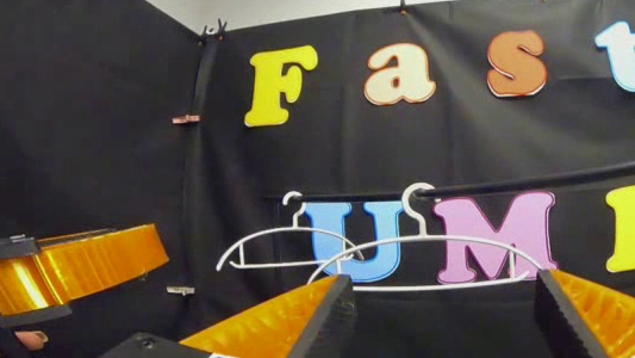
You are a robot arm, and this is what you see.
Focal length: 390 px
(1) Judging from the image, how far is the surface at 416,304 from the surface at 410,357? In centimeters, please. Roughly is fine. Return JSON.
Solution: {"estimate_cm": 19}
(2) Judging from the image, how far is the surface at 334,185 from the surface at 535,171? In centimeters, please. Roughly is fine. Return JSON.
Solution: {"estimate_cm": 60}
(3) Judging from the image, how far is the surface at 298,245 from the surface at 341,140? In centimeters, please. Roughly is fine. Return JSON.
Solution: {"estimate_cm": 40}
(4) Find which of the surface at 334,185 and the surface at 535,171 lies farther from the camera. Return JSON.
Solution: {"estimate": "surface at 334,185"}
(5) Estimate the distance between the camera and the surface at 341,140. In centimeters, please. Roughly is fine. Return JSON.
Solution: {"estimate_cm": 119}
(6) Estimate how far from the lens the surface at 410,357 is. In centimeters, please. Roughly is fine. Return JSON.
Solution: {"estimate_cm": 99}
